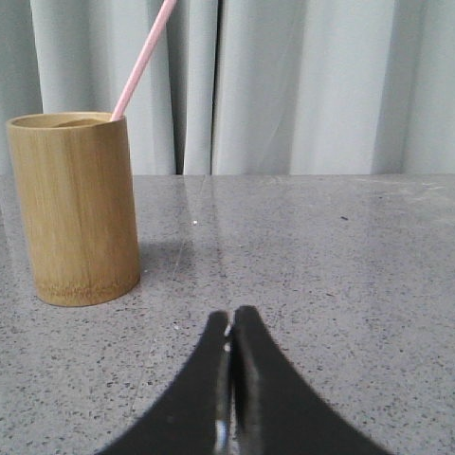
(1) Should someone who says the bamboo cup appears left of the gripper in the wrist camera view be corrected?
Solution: no
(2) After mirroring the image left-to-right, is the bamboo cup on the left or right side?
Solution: right
